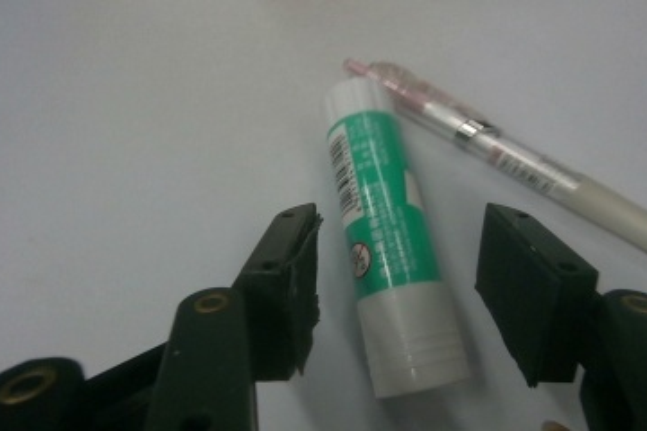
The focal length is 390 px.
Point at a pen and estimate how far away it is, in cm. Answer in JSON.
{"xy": [540, 166], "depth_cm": 13.1}
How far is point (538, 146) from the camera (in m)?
0.14
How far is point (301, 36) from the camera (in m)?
0.17
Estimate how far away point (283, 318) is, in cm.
7.1
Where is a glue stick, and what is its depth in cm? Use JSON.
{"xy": [385, 236], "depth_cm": 11.1}
